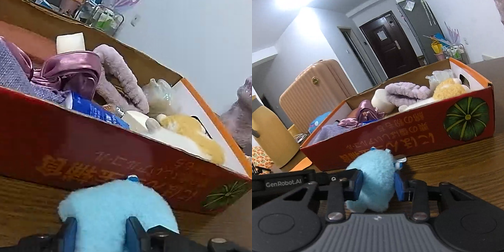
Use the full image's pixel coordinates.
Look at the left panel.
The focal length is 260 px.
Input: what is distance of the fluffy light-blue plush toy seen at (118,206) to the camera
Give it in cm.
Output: 15.4 centimeters
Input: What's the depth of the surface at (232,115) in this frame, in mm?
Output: 654 millimeters
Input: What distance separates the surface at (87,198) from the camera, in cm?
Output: 15.5 centimeters
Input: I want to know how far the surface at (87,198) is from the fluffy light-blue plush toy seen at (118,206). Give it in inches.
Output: 0.8 inches
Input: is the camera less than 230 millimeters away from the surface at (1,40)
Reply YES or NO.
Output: YES
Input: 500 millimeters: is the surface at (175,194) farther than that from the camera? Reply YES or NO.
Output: NO
